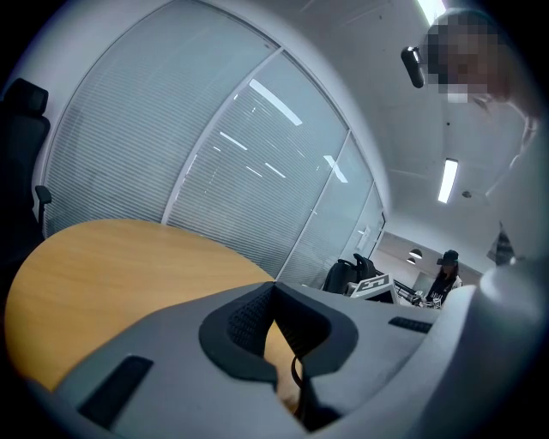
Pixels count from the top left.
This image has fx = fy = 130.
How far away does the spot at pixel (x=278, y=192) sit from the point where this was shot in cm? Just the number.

100.9

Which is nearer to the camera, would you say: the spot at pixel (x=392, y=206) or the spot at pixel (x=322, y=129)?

spot at pixel (x=322, y=129)

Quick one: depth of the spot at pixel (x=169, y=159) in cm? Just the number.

58.6

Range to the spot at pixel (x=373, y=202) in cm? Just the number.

201.2

